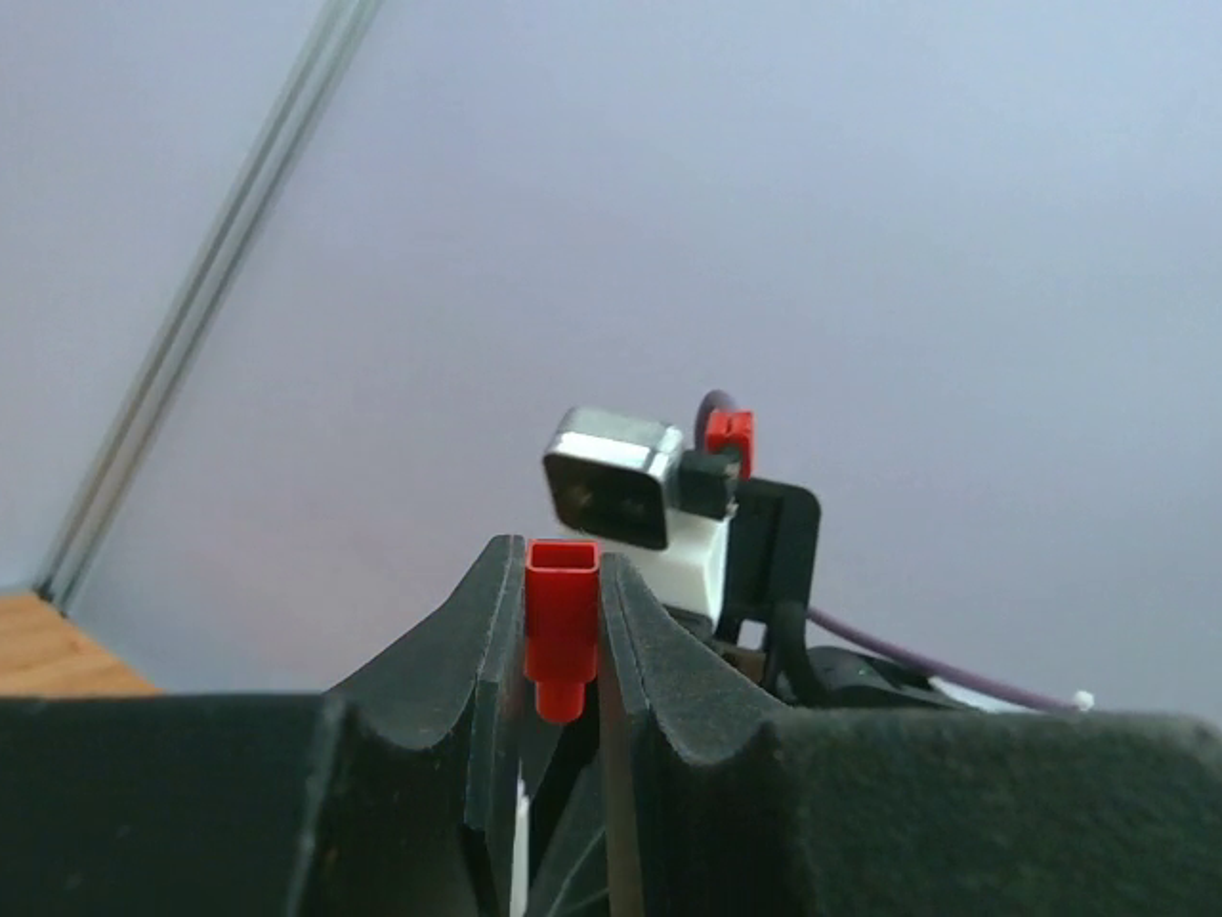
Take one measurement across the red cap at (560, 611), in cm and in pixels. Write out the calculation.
Real size ~ 3.1 cm
Edges: (557, 723), (563, 541)
Size in pixels = sqrt((563 - 557)**2 + (723 - 541)**2) = 182 px
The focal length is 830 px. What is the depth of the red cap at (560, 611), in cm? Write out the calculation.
Depth = focal length * real size / size in pixels = 830 * 3.1 / 182 = 14.1 cm
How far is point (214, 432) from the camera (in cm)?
80.5
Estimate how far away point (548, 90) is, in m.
0.74
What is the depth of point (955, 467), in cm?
65.6
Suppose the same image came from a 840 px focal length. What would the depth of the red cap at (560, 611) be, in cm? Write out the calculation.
Depth = focal length * real size / size in pixels = 840 * 3.1 / 182 = 14.3 cm
